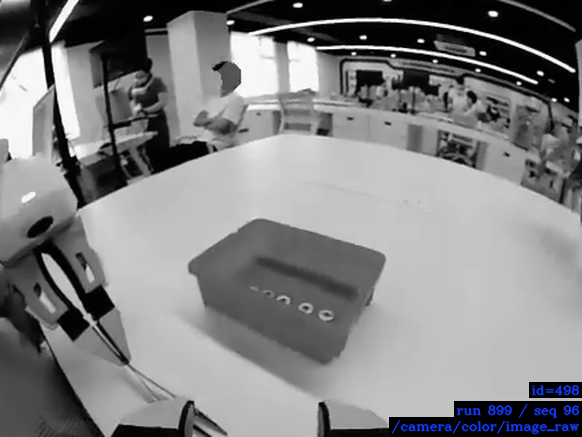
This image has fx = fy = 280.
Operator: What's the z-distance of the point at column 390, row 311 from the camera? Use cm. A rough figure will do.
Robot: 28 centimetres
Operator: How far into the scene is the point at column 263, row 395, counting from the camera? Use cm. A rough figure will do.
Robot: 19 centimetres
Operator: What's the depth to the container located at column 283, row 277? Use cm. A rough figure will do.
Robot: 32 centimetres
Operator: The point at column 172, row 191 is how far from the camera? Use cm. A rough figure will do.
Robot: 62 centimetres
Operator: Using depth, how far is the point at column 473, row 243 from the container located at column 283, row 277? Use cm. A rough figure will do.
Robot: 34 centimetres
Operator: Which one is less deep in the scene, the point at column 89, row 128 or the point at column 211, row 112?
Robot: The point at column 211, row 112
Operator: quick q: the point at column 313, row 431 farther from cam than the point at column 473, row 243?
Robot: No
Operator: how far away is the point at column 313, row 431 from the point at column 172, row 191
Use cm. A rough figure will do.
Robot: 59 centimetres
